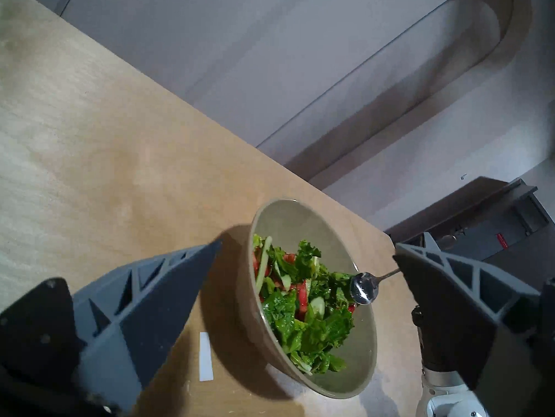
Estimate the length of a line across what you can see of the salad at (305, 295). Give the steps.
Actual size ≈ 13.7 cm
Opposite edges: (300, 242), (313, 374)
Apparent size = √((313 − 300)² + (374 − 242)²) = 133 px
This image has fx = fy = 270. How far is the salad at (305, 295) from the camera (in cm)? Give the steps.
Depth = focal length × actual size ÷ apparent size = 270 × 13.7 ÷ 133 = 27.8 cm
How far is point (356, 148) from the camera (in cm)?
228.9
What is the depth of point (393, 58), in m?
1.755
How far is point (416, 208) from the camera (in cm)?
341.1
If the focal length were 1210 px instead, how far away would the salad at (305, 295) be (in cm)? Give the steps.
Depth = focal length × actual size ÷ apparent size = 1210 × 13.7 ÷ 133 = 124.6 cm
